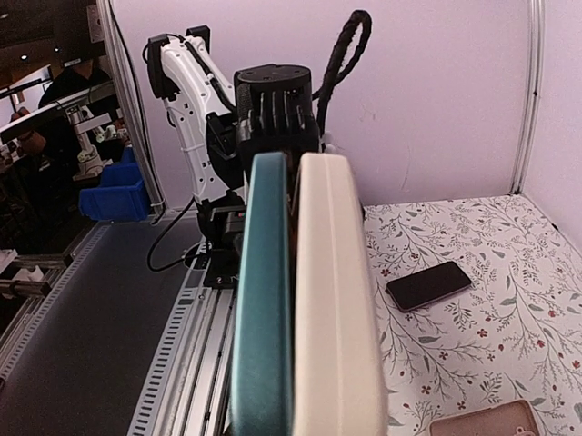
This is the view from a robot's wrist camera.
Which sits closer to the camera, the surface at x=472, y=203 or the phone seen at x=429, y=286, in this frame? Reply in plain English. Going with the phone seen at x=429, y=286.
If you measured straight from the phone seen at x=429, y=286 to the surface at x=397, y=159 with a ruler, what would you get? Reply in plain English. I'd say 0.365 metres.
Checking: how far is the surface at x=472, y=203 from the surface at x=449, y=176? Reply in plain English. Just about 0.104 metres.
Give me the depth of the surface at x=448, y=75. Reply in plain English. 0.617 metres.
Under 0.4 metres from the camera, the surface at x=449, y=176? No.
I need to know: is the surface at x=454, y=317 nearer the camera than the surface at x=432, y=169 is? Yes.
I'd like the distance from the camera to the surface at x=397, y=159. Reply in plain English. Somewhere near 0.738 metres.
